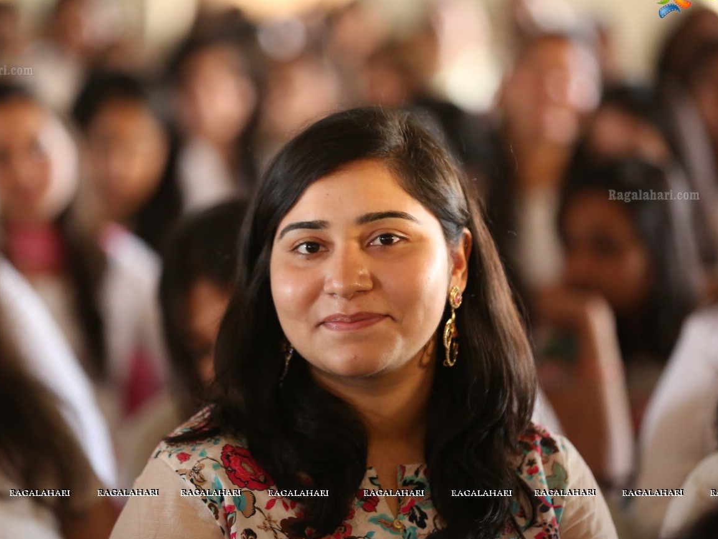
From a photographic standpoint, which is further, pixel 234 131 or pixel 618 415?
pixel 234 131

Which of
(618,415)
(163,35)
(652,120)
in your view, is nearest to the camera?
(618,415)

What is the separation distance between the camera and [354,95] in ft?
31.6

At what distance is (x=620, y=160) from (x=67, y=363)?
1778 mm

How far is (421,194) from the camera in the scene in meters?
2.50

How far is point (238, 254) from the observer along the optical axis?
8.87ft

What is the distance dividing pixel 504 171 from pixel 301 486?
3500 millimetres

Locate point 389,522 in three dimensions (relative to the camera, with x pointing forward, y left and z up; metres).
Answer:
(2.44, -0.04, -0.34)

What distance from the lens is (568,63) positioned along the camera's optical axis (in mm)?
6507

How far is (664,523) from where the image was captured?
289 centimetres

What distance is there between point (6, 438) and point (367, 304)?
91 cm

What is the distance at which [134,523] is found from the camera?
231cm

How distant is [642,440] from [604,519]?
1.16 m

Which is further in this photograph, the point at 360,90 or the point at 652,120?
the point at 360,90

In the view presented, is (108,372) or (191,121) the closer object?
(108,372)

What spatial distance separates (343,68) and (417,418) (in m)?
7.88

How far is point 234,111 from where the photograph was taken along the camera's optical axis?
7609 mm

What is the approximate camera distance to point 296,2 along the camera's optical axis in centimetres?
1293

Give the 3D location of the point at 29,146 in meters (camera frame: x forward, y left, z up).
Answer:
(4.96, 0.90, 0.34)

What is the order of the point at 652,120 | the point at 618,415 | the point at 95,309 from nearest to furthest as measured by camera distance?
the point at 618,415, the point at 95,309, the point at 652,120

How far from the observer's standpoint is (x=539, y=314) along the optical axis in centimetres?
449

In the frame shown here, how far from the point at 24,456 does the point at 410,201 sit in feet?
3.03

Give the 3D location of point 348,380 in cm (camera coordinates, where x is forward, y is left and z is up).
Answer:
(252, 1, -15)
